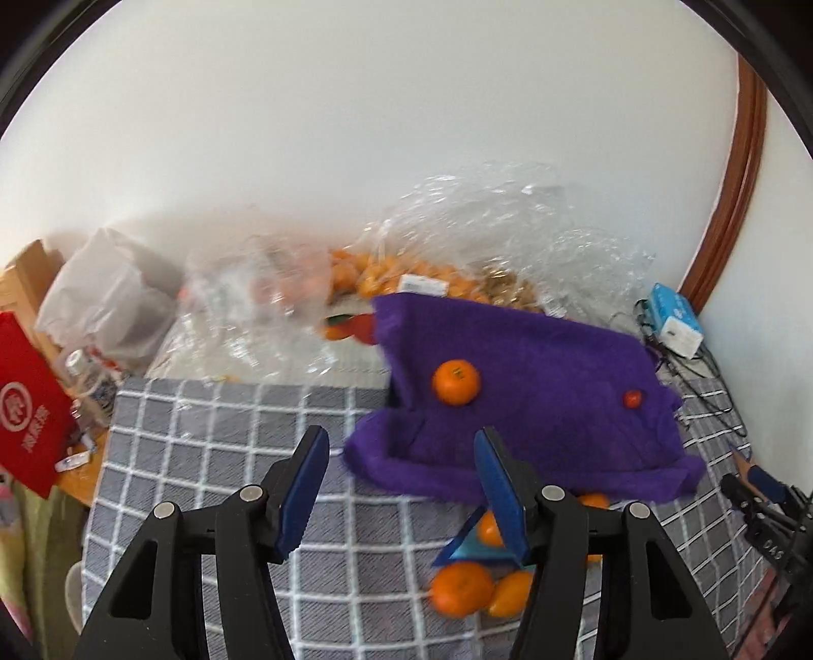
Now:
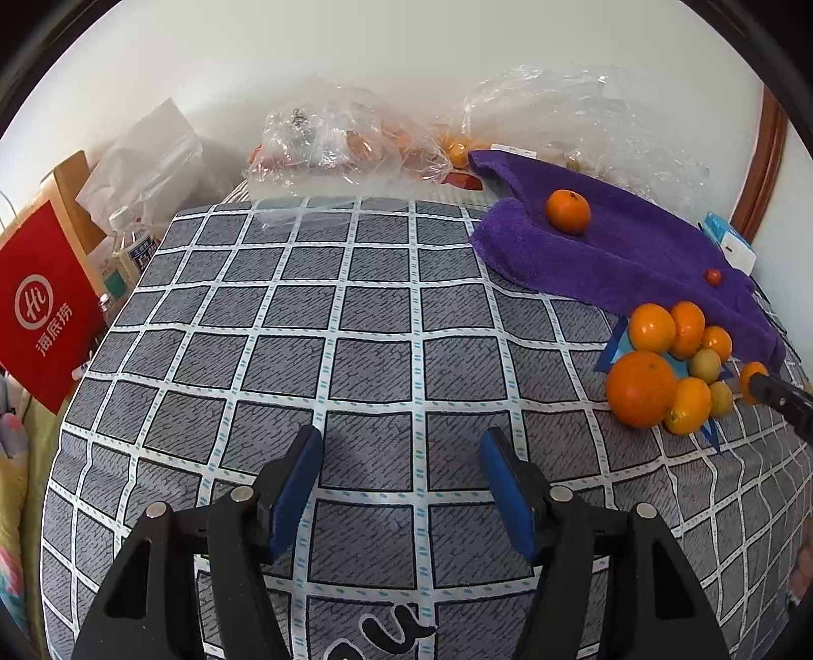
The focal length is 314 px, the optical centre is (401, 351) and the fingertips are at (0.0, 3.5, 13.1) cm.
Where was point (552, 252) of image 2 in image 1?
[414, 467]
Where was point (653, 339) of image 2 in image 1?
[493, 540]
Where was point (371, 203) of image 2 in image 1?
[269, 395]
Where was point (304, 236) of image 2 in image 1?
[218, 435]
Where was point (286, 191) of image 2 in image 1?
[202, 374]
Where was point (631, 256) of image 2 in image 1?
[532, 407]
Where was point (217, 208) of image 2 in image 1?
[151, 388]
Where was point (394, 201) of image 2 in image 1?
[290, 390]
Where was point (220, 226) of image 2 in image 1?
[155, 411]
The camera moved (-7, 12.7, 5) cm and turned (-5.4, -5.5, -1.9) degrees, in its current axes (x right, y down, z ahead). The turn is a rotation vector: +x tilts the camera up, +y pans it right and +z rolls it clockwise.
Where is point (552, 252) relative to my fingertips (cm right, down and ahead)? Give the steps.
In image 1: (414, 467)
Lens distortion: too large to triangulate
Depth by eye ≈ 16.5 cm
Right of the camera ≈ 9.0 cm
Down from the camera ≈ -6.0 cm
From the fingertips = (right, down, depth) − fingertips = (9.0, -6.0, 16.5) − (0.0, 3.5, 13.1) = (9.0, -9.5, 3.4) cm
Would closing now pinch that exact spot? no
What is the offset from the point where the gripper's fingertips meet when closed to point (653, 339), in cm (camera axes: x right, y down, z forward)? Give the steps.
In image 1: (493, 540)
Lens distortion: too large to triangulate
Depth by eye ≈ 14.3 cm
Right of the camera ≈ 15.1 cm
Down from the camera ≈ -0.8 cm
From the fingertips = (right, down, depth) − fingertips = (15.1, -0.8, 14.3) − (0.0, 3.5, 13.1) = (15.1, -4.3, 1.2) cm
Would closing now pinch that exact spot? no
